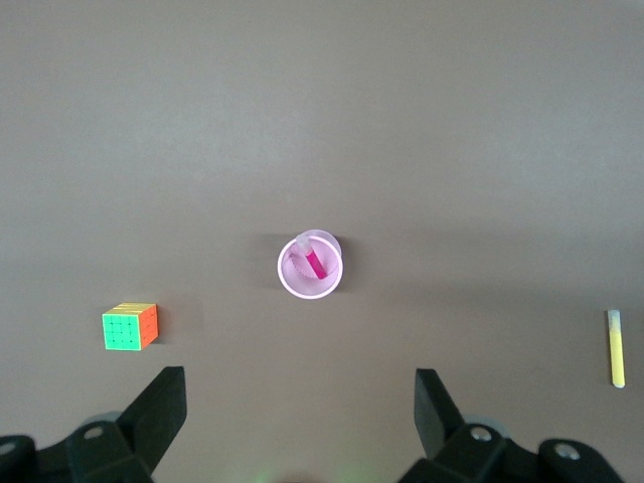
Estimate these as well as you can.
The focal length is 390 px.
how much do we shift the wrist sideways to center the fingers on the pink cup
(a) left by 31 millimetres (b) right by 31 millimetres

a

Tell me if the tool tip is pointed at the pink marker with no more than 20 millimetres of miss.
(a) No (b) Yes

a

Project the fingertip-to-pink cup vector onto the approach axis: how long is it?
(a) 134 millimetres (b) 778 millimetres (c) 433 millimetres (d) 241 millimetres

c

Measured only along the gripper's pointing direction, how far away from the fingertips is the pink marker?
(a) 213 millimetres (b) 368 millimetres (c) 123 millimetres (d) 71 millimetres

b

